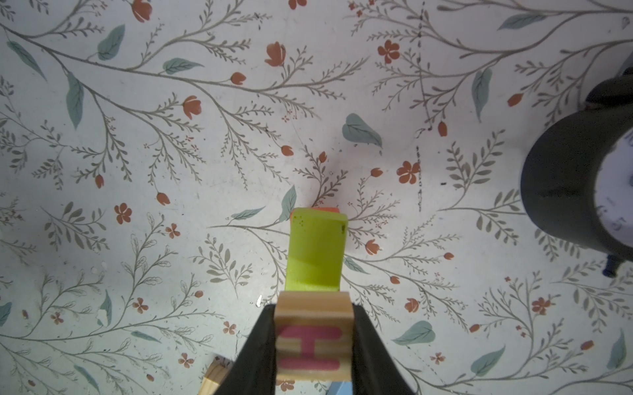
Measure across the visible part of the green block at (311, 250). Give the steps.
Actual span ≈ 2.9 cm
Opposite edges: (289, 248), (343, 253)
Apparent span = √((343 − 289)² + (253 − 248)²) = 54 px
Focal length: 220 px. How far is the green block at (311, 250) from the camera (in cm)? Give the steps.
Distance from the camera = focal length × actual span ÷ apparent span = 220 × 2.9 ÷ 54 = 11.8 cm
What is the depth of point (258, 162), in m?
0.17
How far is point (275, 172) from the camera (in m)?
0.17
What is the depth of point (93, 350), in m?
0.21
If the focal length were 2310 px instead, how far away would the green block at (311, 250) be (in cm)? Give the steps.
Distance from the camera = focal length × actual span ÷ apparent span = 2310 × 2.9 ÷ 54 = 124.1 cm
